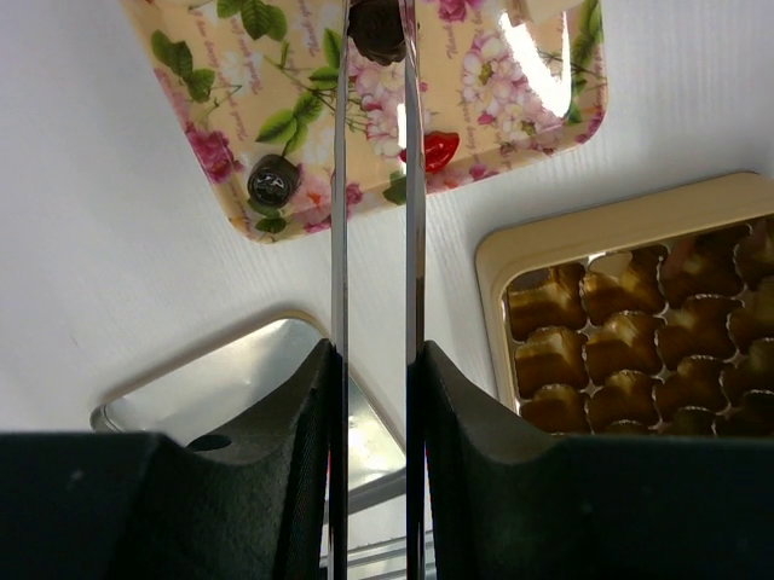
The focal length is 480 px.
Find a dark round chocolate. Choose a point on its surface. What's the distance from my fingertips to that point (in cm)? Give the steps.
Where the fingertips would meet: pixel (377, 350), depth ≈ 14.9 cm
Dark round chocolate: pixel (272, 181), depth ≈ 25.6 cm
Ahead = object depth - fingertip depth = 25.6 - 14.9 = 10.7 cm
Right of the fingertips ≈ -5.9 cm
Down from the fingertips ≈ -7.8 cm
Straight-line distance = sqrt(ahead^2 + right^2 + down^2) = sqrt(10.7^2 + (-5.9)^2 + (-7.8)^2) = 14.5 cm
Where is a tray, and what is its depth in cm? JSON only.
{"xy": [246, 69], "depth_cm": 24.1}
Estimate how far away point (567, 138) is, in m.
0.255
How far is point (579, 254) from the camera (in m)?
0.238
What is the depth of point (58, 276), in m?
0.292
